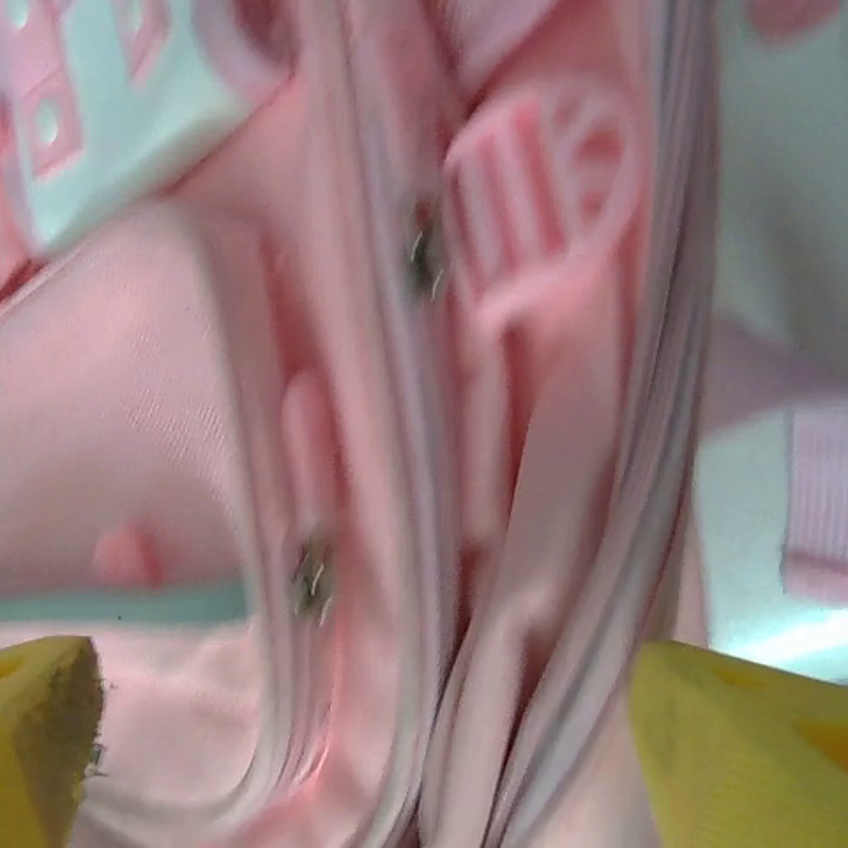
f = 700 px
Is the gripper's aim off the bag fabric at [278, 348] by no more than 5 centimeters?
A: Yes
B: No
A
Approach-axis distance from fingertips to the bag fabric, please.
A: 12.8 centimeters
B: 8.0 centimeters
B
